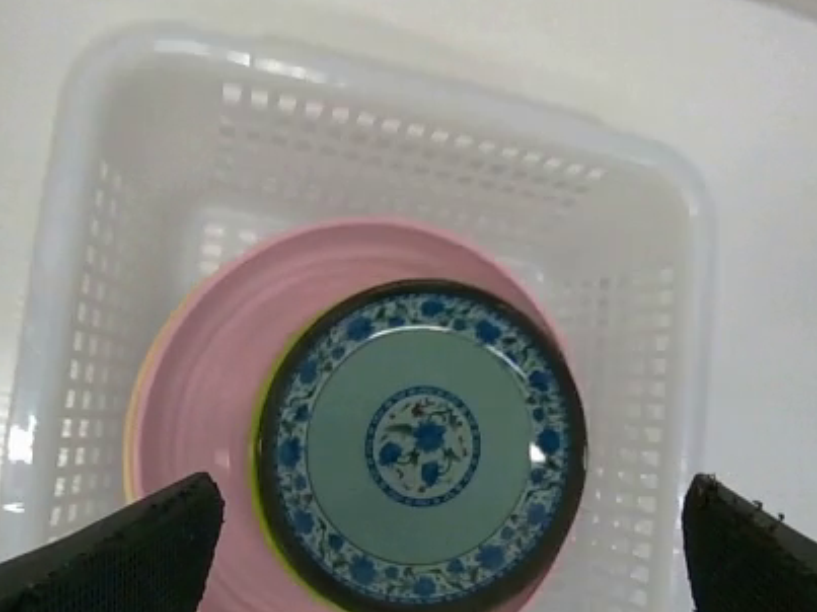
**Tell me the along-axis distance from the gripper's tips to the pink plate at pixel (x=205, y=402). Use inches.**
That'd be 4.6 inches.

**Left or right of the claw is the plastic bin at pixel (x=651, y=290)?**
Going by the photo, right.

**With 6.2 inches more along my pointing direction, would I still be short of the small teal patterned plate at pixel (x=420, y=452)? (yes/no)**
no

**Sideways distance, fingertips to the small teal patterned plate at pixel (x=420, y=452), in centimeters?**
Around 2.1 centimeters left.

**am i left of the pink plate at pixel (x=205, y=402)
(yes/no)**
no

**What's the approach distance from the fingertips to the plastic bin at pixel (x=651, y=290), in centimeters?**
Something like 18.9 centimeters.

